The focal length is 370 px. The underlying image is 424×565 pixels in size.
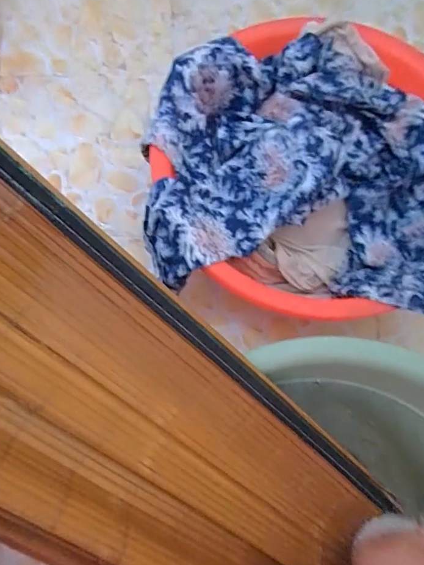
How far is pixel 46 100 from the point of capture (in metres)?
0.625

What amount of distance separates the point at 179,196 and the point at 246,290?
0.438 feet

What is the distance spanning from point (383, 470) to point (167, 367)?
0.280 m

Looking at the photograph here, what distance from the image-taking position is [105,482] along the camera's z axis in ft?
0.858

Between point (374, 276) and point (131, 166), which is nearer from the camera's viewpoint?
point (374, 276)

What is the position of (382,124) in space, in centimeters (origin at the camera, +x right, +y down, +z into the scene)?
(20.6, -18.8, 48.7)

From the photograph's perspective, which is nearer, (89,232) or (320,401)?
(89,232)

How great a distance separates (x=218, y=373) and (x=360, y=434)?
203 mm

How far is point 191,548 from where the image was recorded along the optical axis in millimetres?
269

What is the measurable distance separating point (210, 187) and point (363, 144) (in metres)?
0.206

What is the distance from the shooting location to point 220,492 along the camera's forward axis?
29.7 centimetres

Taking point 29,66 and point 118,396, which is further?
point 29,66

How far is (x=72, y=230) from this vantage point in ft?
0.834

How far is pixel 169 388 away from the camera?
0.295 metres

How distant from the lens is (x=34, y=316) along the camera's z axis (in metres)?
0.252

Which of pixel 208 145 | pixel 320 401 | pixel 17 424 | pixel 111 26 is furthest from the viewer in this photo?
pixel 111 26

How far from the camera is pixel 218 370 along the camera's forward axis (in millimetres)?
310

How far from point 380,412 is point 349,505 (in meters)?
0.105

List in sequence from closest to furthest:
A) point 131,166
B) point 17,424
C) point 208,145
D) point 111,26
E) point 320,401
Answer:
point 17,424 < point 320,401 < point 208,145 < point 131,166 < point 111,26

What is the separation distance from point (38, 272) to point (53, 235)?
0.028 metres

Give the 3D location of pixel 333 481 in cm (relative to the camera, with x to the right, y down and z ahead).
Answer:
(12.3, 20.5, 36.2)

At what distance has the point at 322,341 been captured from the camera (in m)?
0.364

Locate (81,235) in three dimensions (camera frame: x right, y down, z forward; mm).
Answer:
(-92, -31, 257)
